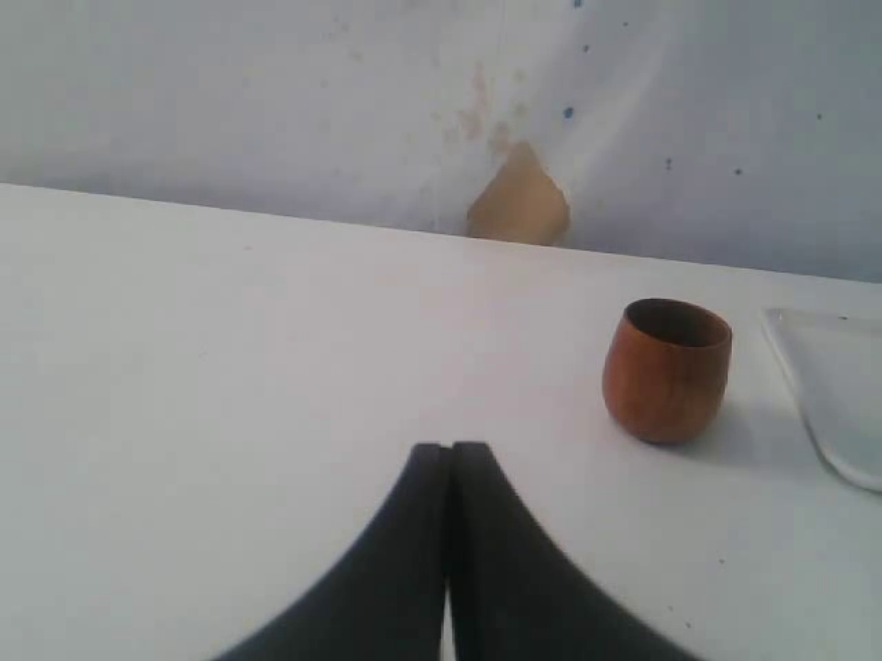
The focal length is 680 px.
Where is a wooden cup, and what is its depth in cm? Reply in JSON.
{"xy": [666, 372], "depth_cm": 33.6}
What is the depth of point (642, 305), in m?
0.38
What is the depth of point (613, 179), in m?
0.60
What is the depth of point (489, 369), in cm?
42.8
